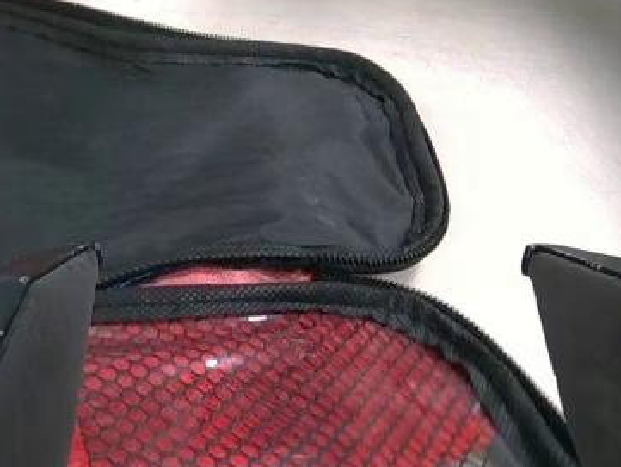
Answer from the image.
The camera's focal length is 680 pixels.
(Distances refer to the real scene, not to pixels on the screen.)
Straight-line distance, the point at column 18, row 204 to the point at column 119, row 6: 12 cm.
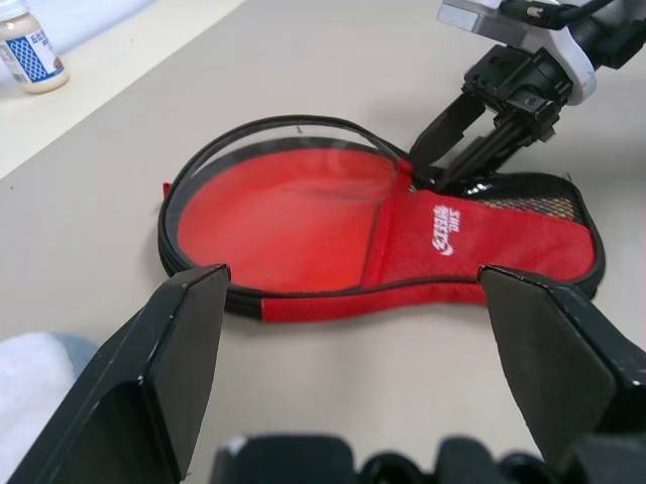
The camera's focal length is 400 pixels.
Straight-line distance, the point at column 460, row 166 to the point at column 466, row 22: 9 cm.
